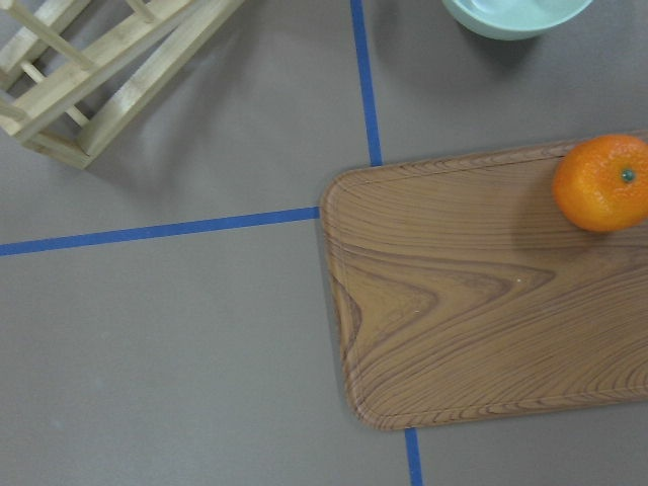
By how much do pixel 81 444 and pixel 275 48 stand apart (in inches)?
14.76

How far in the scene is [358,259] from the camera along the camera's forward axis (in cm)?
38.0

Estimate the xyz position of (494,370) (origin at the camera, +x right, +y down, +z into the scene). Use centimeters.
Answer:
(13.4, 9.8, 37.1)

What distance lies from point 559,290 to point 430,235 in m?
0.109

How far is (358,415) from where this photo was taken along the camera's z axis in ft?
1.235

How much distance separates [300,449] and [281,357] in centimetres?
7.6

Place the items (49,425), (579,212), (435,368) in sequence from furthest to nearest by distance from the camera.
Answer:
(49,425) > (435,368) > (579,212)

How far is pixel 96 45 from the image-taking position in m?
0.330

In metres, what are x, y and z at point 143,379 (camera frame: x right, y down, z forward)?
(-0.152, 0.112, 0.396)

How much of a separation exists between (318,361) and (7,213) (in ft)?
0.979

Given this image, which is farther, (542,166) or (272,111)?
(272,111)

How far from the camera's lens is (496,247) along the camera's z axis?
37.4 cm

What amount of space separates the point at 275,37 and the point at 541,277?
0.296 meters

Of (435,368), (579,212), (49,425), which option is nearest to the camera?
(579,212)

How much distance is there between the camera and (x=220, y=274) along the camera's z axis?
397 millimetres

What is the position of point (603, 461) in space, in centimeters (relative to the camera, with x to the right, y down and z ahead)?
(22.4, 17.3, 37.6)

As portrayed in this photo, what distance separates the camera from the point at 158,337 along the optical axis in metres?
0.397

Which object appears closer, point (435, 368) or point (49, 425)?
point (435, 368)

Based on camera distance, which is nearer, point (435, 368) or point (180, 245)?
point (435, 368)

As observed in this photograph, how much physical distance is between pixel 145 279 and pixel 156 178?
8.7cm

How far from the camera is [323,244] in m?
0.392

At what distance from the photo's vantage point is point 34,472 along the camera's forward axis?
398 mm

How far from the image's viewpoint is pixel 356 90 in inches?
15.66
